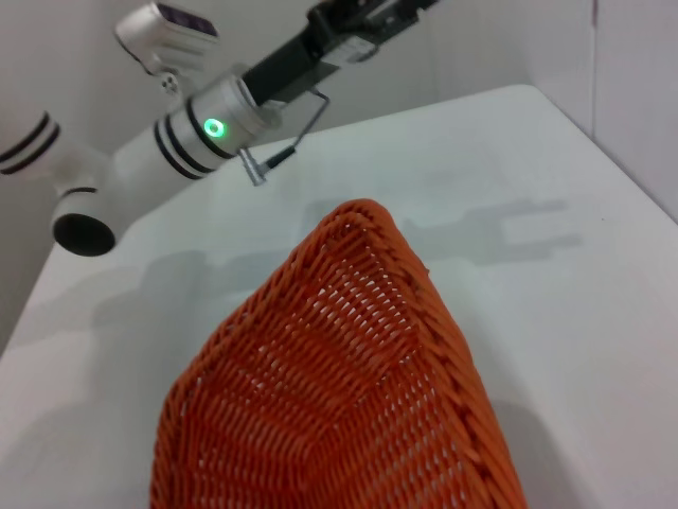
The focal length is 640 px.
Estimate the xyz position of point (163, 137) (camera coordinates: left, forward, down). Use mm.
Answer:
(131, 464, -85)

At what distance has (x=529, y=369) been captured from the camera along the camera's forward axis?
43.2cm

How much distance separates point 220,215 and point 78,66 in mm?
282

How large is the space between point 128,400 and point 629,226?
428 mm

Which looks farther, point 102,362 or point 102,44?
point 102,44

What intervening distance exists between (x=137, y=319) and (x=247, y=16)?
1.343ft

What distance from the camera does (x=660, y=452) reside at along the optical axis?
0.36m

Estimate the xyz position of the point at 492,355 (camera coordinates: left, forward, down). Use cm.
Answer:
(-10.2, 45.0, 7.0)

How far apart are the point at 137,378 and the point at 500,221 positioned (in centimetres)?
34.1

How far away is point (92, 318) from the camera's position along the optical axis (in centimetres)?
62.0

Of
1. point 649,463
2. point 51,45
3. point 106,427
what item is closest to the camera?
point 649,463

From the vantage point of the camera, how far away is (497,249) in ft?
1.78

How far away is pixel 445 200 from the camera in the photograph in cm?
62.9

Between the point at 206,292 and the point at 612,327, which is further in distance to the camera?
the point at 206,292

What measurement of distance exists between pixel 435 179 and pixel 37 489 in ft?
1.47

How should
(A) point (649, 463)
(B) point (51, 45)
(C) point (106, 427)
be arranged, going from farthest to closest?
1. (B) point (51, 45)
2. (C) point (106, 427)
3. (A) point (649, 463)

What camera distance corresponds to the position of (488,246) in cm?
54.8

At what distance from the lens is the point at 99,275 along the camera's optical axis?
2.230 ft

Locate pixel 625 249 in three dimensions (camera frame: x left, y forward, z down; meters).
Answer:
(-0.218, 0.504, -0.005)

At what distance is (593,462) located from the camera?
369 millimetres

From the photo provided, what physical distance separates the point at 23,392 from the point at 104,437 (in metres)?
0.12

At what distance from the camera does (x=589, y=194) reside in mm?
575
